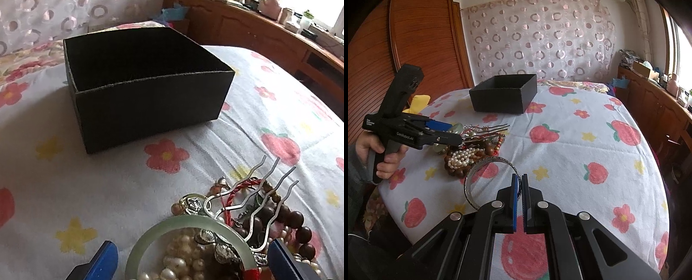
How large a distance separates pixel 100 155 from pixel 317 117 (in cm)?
30.1

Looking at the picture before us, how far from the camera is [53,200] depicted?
12.8 centimetres

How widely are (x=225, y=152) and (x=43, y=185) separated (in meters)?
0.151

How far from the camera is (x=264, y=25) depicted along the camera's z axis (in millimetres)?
1196

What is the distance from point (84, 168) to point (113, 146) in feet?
0.093

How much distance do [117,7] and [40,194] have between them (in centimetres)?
204.9

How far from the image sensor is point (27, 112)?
0.190 metres

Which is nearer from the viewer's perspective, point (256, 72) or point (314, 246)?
point (314, 246)

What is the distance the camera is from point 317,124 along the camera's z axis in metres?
0.258

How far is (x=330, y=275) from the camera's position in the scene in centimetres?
10.8

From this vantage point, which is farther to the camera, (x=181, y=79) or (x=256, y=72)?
(x=256, y=72)

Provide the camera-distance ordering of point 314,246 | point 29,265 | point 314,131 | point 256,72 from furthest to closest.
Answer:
point 256,72 > point 314,131 > point 314,246 > point 29,265

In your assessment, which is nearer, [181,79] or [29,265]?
[29,265]

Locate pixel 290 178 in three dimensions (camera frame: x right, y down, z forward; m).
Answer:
(0.108, 0.032, 0.173)

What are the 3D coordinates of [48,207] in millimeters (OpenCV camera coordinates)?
(-86, 41, 124)

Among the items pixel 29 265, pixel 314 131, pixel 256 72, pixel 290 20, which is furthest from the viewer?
pixel 290 20

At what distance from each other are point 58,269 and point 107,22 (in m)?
2.102

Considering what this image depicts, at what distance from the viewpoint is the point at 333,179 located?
185 millimetres

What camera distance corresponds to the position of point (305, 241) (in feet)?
0.397

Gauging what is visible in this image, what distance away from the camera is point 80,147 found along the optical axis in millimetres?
165

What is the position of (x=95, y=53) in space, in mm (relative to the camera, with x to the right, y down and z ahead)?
(-86, -101, 217)

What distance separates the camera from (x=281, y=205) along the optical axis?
0.139 metres

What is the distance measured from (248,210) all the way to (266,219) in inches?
0.63
